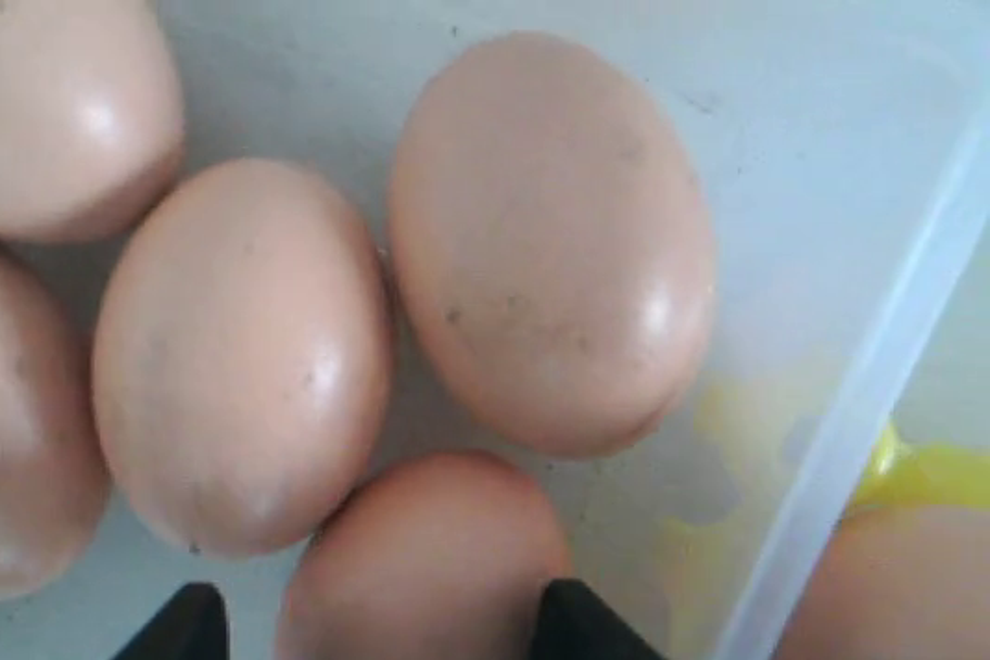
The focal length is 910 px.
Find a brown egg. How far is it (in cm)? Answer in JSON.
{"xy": [551, 232], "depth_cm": 10.3}
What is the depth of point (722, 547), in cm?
15.8
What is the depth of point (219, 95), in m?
0.148
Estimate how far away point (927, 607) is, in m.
0.119
